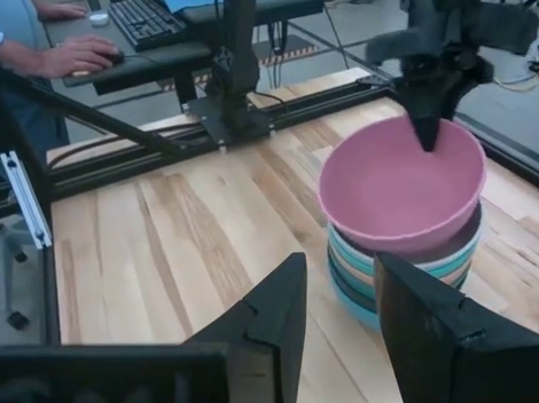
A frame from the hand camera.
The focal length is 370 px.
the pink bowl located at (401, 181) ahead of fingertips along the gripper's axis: 30 centimetres
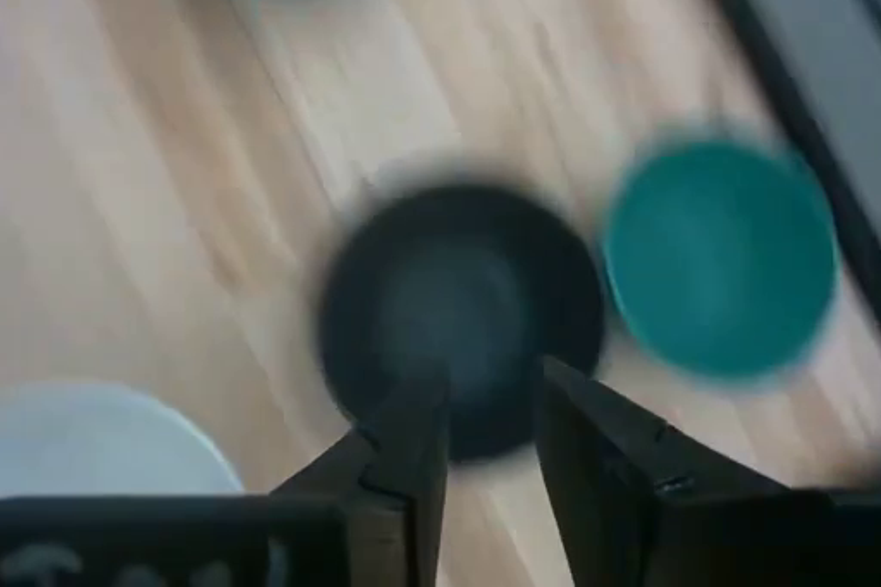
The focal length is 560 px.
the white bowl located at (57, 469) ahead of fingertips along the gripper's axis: 13 centimetres
